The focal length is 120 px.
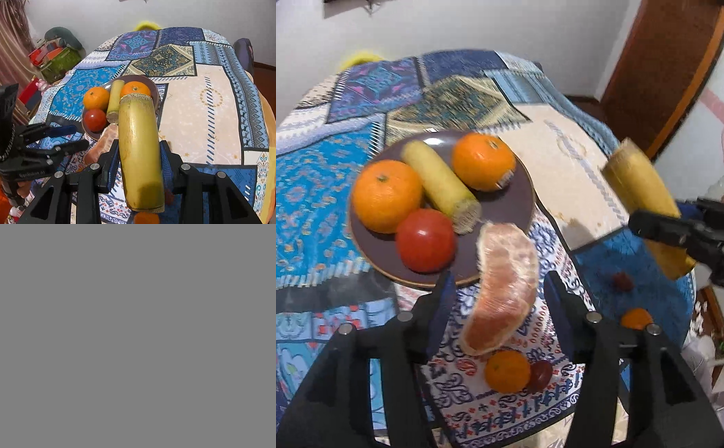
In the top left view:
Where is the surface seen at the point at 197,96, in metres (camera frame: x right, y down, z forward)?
(0.129, -0.035, 0.241)

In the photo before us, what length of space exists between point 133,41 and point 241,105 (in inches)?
19.80

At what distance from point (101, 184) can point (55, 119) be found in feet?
1.210

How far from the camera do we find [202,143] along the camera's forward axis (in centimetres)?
18.3

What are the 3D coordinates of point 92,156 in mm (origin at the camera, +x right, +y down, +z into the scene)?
(-82, 80, 199)

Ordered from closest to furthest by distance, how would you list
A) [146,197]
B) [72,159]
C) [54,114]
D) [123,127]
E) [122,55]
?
[146,197] < [123,127] < [72,159] < [54,114] < [122,55]

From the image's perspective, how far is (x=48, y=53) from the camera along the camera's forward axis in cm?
106.7

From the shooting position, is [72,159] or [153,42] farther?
[153,42]

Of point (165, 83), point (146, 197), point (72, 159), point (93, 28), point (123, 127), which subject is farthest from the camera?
point (93, 28)

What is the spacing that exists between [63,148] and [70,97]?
0.288m

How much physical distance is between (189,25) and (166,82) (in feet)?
3.636

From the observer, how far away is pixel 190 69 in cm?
30.9

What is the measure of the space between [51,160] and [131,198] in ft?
0.314

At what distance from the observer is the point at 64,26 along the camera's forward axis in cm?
109.9

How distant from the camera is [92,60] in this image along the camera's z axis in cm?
49.9

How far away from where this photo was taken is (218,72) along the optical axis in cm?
27.4

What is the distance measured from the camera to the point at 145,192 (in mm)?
80

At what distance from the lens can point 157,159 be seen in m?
0.095

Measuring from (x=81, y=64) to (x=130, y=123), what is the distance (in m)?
0.531

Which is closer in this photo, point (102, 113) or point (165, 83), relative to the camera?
point (102, 113)

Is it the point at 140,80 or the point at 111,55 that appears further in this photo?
the point at 111,55

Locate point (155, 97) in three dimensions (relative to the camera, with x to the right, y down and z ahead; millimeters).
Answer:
(35, -30, 248)

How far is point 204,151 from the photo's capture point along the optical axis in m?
0.174
